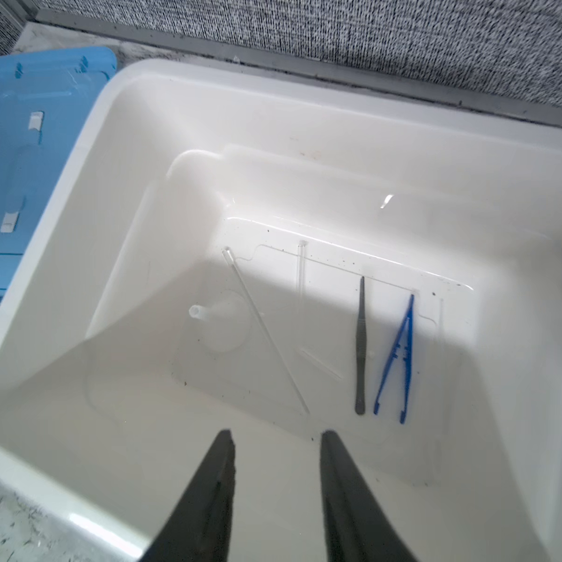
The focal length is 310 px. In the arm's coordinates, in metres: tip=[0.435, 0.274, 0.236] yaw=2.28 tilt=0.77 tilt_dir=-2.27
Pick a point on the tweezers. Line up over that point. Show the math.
Tweezers: pixel (408, 317)
Going straight down, the gripper lands at: (310, 393)
Error right in the image ≈ 0.095 m
Error up in the image ≈ 0.065 m
Image right, in the arm's axes = (cos(yaw), sin(yaw)) = (cos(2.28), sin(2.28)) = (-0.651, 0.759)
Image up, in the arm's axes = (-sin(yaw), cos(yaw)) = (-0.759, -0.651)
Move = error right × image right + error up × image up = 0.095 × (-0.651, 0.759) + 0.065 × (-0.759, -0.651) = (-0.111, 0.030) m
Target = tip + move = (0.435, 0.274) + (-0.111, 0.030) = (0.324, 0.304) m
Distance to move = √((-0.111)² + 0.030²) = 0.115 m
Lined up already (within 0.02 m)? 0.115 ≥ 0.02, so no
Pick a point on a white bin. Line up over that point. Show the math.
White bin: pixel (558, 242)
Going straight down, the gripper lands at: (310, 393)
Error right in the image ≈ 0.164 m
Error up in the image ≈ 0.091 m
Image right, in the arm's axes = (cos(yaw), sin(yaw)) = (cos(2.28), sin(2.28)) = (-0.651, 0.759)
Image up, in the arm's axes = (-sin(yaw), cos(yaw)) = (-0.759, -0.651)
Move = error right × image right + error up × image up = 0.164 × (-0.651, 0.759) + 0.091 × (-0.759, -0.651) = (-0.176, 0.065) m
Target = tip + move = (0.435, 0.274) + (-0.176, 0.065) = (0.259, 0.339) m
Distance to move = √((-0.176)² + 0.065²) = 0.188 m
Lined up already (within 0.02 m)? 0.188 ≥ 0.02, so no
